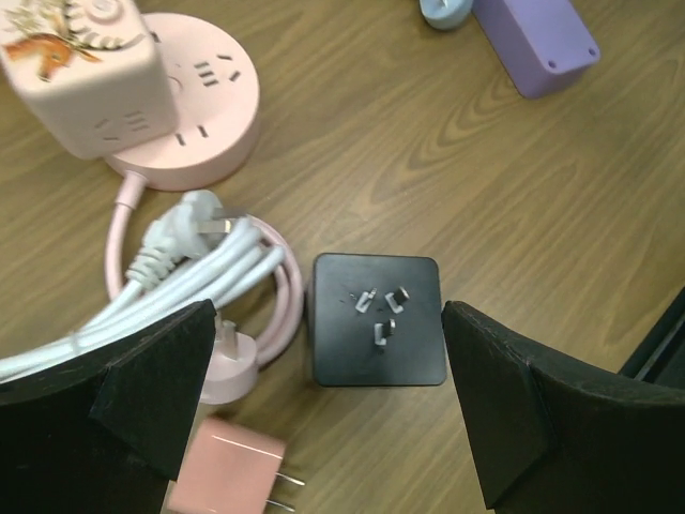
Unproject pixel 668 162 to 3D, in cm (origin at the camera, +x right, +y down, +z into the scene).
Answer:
(24.6, -7.7, 31.5)

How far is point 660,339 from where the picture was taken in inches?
10.84

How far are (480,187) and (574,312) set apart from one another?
0.332 feet

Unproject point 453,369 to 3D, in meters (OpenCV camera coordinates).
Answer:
(0.037, 0.037, 0.144)

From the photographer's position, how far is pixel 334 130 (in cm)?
27.4

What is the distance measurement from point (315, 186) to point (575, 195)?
0.183 metres

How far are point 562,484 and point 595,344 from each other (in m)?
0.230

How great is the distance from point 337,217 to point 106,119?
0.131 metres

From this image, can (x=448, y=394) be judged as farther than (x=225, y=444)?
Yes

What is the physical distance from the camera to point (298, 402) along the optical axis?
227 mm

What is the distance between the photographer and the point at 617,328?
0.272 metres

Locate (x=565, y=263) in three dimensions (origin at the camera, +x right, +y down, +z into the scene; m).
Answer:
(0.147, 0.001, 0.277)

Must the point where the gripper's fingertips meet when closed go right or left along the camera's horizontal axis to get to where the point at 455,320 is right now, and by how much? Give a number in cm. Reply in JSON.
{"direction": "right", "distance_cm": 4.2}

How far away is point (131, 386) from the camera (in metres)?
0.092

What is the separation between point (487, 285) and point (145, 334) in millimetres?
210

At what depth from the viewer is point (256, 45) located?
28.0 cm

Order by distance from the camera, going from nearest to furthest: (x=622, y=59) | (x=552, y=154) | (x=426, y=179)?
(x=426, y=179) < (x=552, y=154) < (x=622, y=59)

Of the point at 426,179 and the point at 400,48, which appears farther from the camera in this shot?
the point at 400,48

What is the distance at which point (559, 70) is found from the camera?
28.0 cm

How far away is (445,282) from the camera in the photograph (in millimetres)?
260

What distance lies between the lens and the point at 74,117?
177mm

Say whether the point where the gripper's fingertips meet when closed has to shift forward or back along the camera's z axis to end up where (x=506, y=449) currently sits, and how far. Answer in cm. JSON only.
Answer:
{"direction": "back", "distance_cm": 5.4}

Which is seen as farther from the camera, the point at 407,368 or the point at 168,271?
the point at 168,271

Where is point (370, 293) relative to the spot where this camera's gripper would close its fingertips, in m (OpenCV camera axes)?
(0.017, -0.002, 0.038)

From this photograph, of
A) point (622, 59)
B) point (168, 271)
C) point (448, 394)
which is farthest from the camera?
point (622, 59)

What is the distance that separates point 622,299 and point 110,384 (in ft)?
0.994

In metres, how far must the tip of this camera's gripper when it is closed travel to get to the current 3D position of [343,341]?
0.035
